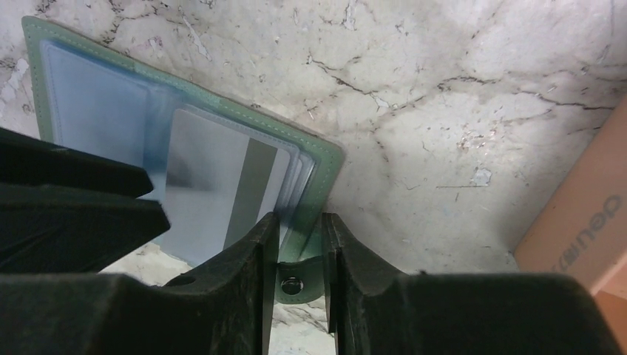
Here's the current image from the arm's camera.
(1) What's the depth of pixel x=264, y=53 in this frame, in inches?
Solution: 5 in
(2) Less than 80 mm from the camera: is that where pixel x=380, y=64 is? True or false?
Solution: False
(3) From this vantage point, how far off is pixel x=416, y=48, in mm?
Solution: 113 mm
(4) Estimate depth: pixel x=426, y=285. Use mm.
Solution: 33 mm
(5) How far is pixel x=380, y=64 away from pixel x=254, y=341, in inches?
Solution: 4 in
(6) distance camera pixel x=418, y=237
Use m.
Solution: 0.14 m
